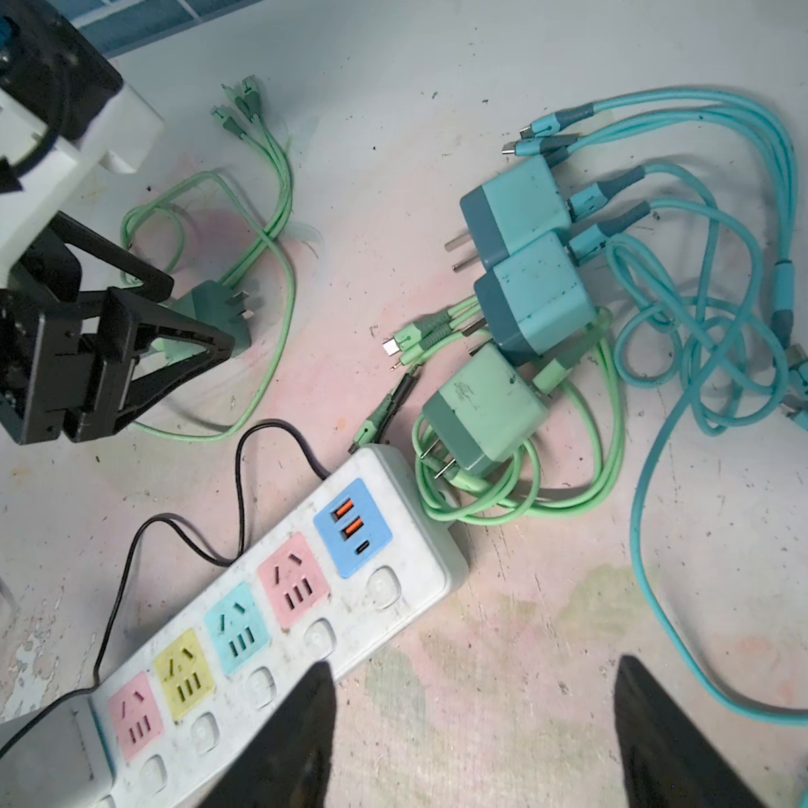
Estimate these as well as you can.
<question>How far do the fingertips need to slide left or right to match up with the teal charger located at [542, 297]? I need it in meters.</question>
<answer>Right 0.035 m</answer>
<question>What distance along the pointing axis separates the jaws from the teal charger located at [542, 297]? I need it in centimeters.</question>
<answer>Roughly 14.0 cm</answer>
